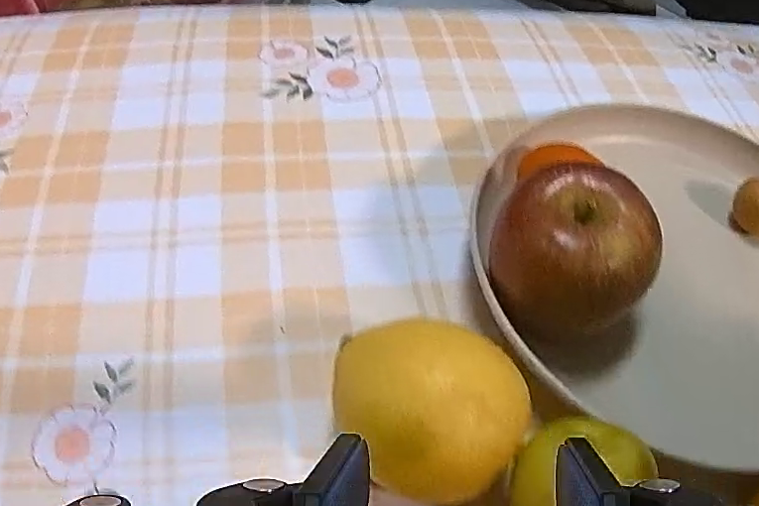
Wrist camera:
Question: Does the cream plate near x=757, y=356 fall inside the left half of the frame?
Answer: no

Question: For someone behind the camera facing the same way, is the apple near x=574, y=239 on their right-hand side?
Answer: yes

